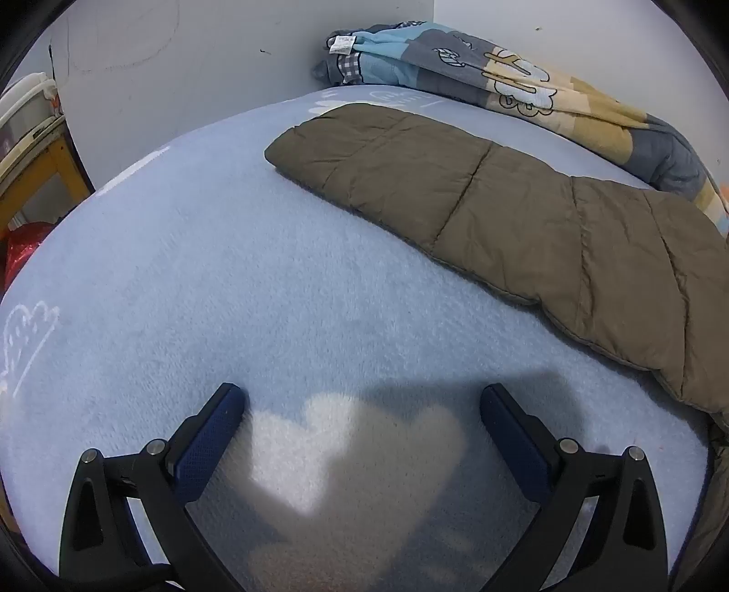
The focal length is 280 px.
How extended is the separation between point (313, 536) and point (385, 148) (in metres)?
0.20

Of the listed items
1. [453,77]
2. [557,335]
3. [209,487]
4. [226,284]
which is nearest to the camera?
[209,487]

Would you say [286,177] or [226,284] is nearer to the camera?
[226,284]

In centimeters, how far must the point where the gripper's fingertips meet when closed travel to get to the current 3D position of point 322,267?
5.6

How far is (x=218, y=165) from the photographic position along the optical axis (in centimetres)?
21.2

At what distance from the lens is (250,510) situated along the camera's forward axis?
7.0 centimetres

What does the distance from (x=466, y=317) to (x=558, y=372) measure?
0.161ft

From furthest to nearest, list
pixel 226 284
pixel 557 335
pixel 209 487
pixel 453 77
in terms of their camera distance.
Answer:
pixel 453 77, pixel 226 284, pixel 557 335, pixel 209 487

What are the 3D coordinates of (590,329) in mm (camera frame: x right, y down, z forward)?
(95, 10, 89)

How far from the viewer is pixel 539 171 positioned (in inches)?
6.08

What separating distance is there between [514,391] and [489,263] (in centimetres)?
5.5

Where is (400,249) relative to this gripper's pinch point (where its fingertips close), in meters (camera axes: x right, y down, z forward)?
(0.019, -0.063, 0.007)

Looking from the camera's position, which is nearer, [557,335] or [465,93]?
[557,335]

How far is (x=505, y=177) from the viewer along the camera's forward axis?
0.15 meters

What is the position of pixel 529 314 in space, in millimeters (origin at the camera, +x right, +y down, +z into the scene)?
(76, 4, 113)

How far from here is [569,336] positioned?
97 millimetres

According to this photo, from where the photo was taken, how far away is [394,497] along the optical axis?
74 millimetres

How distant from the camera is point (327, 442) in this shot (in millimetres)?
86

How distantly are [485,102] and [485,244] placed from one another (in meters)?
0.42

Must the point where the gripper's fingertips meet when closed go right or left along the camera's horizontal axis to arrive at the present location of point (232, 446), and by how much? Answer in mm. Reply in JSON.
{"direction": "left", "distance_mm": 46}

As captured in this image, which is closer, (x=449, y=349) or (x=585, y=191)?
(x=449, y=349)

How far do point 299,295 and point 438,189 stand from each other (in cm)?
9.0

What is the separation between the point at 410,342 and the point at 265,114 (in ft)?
1.27

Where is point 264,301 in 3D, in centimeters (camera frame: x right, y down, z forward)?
(-4.4, -0.2, 12.0)

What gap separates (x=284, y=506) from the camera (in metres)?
0.07

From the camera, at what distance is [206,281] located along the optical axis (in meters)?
0.13

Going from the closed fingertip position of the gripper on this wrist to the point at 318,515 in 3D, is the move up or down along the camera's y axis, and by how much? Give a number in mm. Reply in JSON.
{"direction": "down", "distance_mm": 32}
